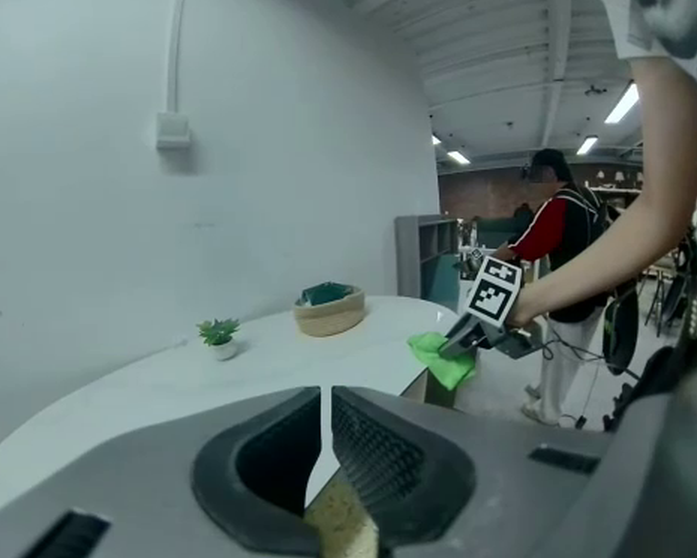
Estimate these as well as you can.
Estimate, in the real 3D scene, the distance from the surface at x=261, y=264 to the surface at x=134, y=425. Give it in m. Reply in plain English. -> About 0.562 m apart.
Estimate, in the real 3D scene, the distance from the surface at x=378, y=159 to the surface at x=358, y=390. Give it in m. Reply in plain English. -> About 1.299 m apart.
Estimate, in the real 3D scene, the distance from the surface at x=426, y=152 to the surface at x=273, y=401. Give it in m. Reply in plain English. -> About 2.054 m apart.
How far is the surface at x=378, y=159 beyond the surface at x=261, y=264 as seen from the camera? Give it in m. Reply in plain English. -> About 0.458 m further away.
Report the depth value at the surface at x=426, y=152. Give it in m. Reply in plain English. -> The surface at x=426, y=152 sits about 1.685 m away.
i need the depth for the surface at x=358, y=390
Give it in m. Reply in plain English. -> That's 0.101 m.
